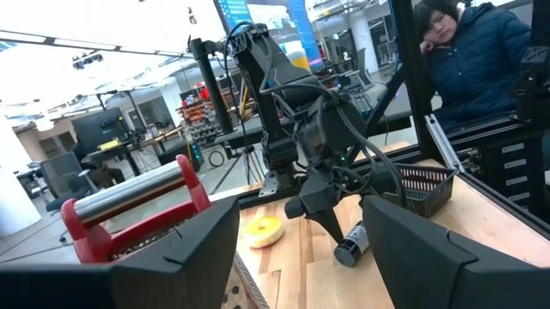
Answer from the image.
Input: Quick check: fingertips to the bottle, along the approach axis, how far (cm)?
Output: 25.7
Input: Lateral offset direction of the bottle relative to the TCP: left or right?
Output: right
